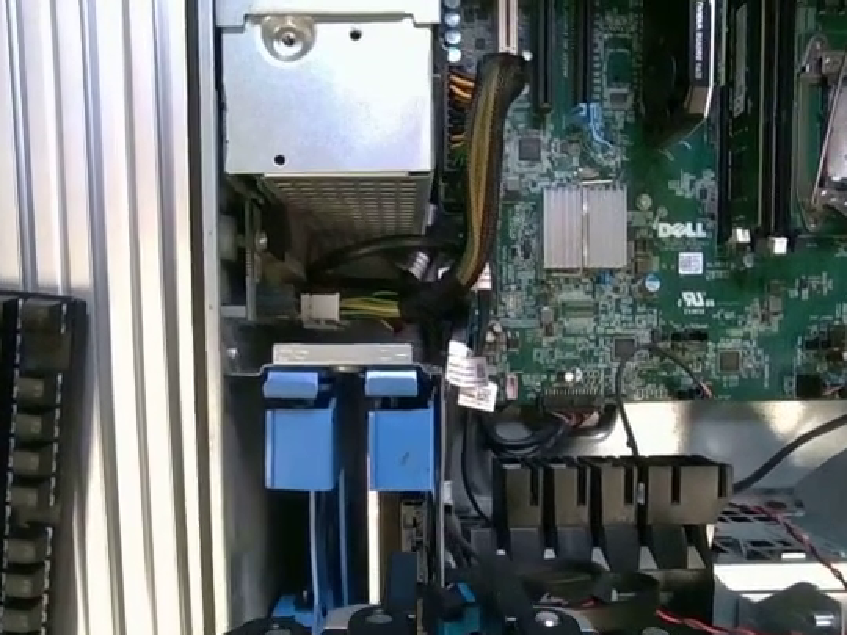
Q: Check this for me: is the heatsink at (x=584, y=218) wider than 2.5 cm? Yes or no?
A: Yes
Q: From the green motherboard at (x=803, y=322), which vertical direction in the image leads to the heatsink? Say up or down.
A: Up
Q: Imagine someone sliding the heatsink over to the green motherboard at (x=803, y=322). Right or left, in the image?
A: Right
